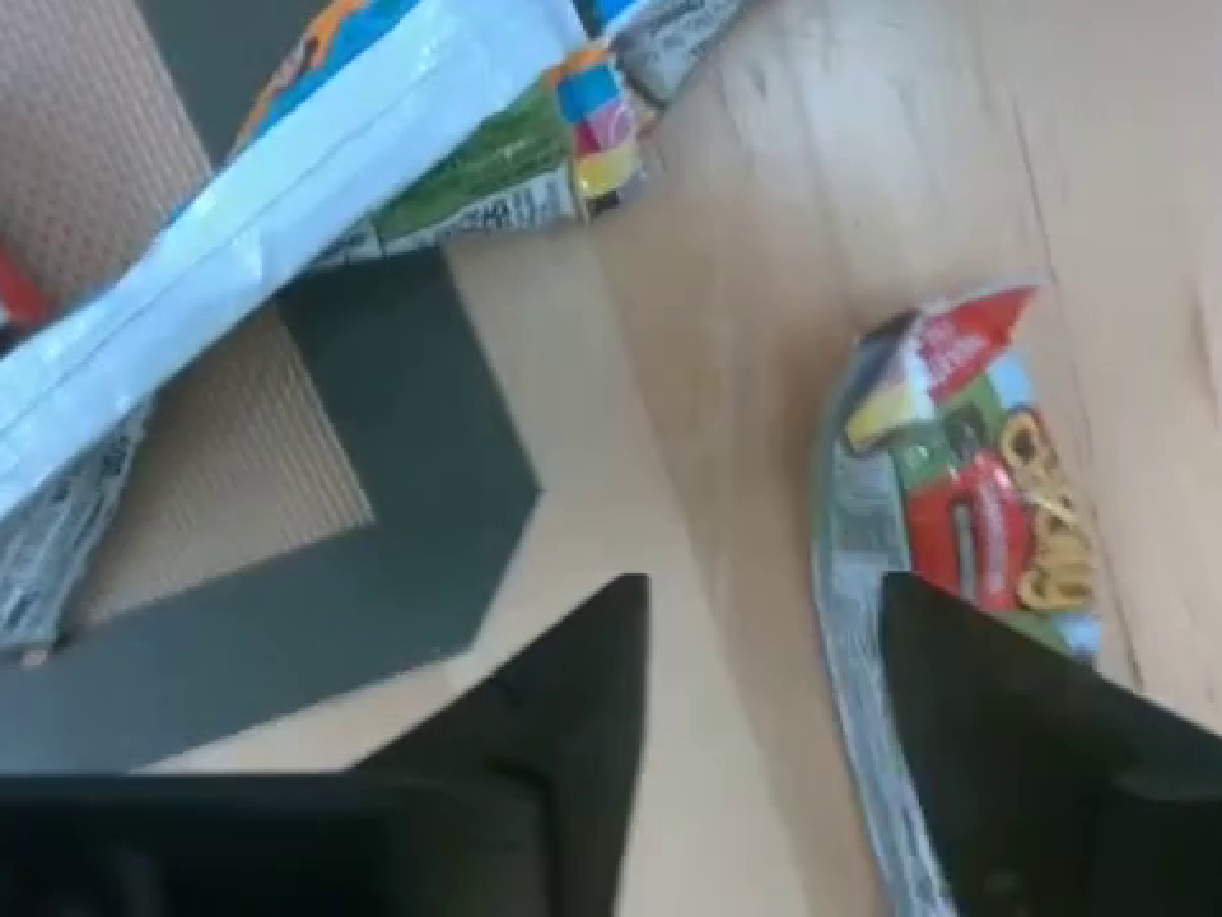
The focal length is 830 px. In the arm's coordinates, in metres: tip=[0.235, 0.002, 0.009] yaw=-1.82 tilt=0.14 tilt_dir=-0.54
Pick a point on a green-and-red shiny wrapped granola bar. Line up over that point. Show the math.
Green-and-red shiny wrapped granola bar: pixel (971, 546)
Where the gripper would land: (748, 544)
Gap right in the picture ≈ 0.027 m
Gap up in the picture ≈ 0.009 m
Picture right, in the arm's axes = (cos(yaw), sin(yaw)) = (cos(-1.82), sin(-1.82)) = (-0.247, -0.969)
Picture up, in the arm's axes = (-sin(yaw), cos(yaw)) = (0.969, -0.247)
Move = gap right × picture right + gap up × picture up = 0.027 × (-0.247, -0.969) + 0.009 × (0.969, -0.247) = (0.002, -0.028) m
New position = tip + move = (0.235, 0.002) + (0.002, -0.028) = (0.237, -0.026) m
Distance to move = √(0.002² + (-0.028)²) = 0.028 m
Lined up already (within 0.02 m)? 0.028 ≥ 0.02, so no
